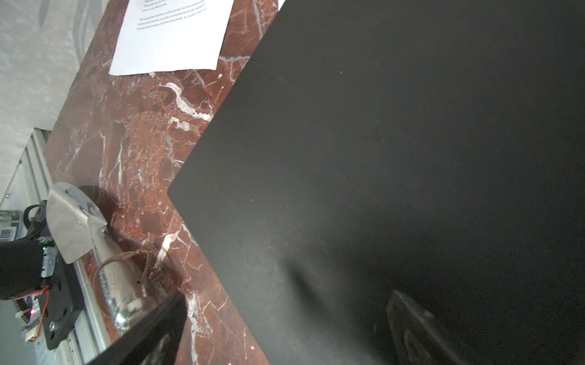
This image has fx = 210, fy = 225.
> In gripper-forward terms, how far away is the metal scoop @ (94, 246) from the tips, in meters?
0.104 metres
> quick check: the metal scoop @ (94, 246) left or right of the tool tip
Left
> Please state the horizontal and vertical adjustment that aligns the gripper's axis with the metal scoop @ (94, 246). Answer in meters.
Left 0.195 metres and down 0.063 metres
